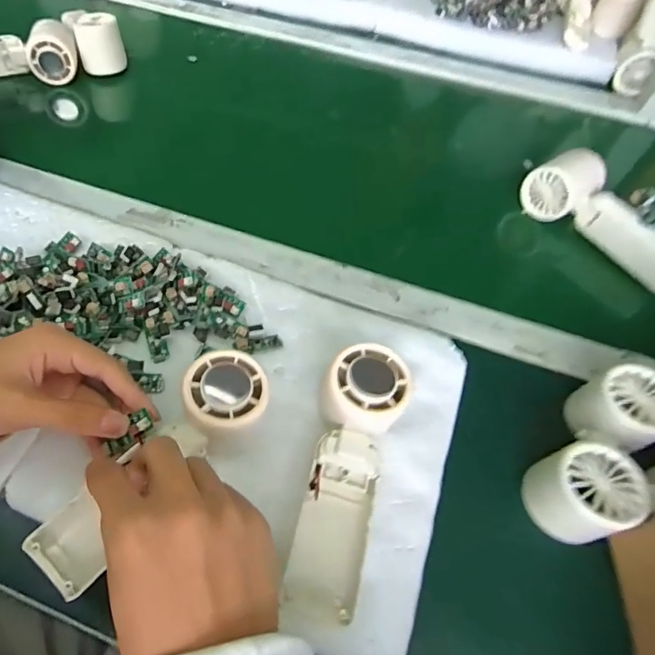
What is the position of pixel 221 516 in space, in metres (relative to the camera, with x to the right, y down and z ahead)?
(-0.050, 0.087, 0.201)

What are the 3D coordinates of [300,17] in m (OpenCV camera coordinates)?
(-0.051, -0.469, 0.720)

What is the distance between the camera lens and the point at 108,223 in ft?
1.351

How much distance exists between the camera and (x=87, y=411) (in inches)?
10.21

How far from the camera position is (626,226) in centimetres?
47.5

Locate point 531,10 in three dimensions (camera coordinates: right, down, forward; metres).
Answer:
(0.273, -0.436, 0.705)

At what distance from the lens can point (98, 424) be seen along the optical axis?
0.260 metres

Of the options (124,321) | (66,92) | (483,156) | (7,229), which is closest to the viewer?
(124,321)

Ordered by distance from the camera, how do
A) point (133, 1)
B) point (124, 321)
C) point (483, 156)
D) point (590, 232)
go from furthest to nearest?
point (483, 156) > point (133, 1) > point (590, 232) > point (124, 321)

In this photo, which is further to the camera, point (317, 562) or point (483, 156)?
point (483, 156)

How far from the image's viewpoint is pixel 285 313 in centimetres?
38.7

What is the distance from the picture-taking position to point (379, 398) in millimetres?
295

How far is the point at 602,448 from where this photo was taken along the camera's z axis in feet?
1.062

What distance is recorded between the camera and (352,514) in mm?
283

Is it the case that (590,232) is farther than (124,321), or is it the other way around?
(590,232)

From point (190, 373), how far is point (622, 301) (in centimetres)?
44.0

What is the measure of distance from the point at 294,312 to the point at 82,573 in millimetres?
242

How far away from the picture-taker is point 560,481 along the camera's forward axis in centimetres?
31.2

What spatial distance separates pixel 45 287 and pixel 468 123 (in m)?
0.772

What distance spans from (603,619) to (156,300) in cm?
50.7

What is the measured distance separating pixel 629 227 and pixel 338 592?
0.423 meters

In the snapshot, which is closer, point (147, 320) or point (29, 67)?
point (147, 320)

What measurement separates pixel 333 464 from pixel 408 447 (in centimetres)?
6.7
